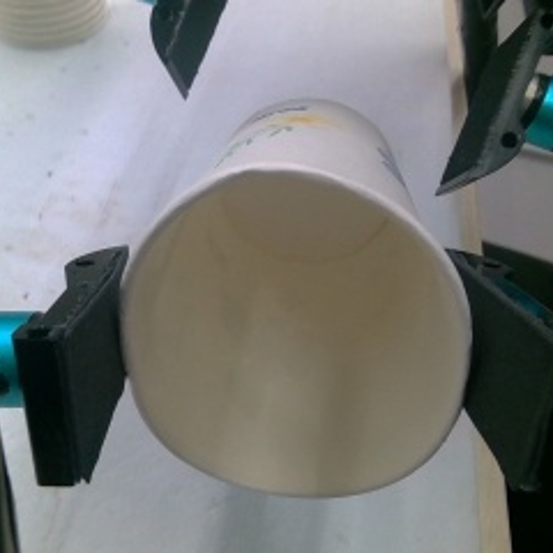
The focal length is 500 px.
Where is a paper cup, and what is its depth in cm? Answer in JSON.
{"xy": [296, 321], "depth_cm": 12.8}
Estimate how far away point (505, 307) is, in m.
0.079
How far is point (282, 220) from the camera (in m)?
0.147
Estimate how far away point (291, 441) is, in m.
0.098
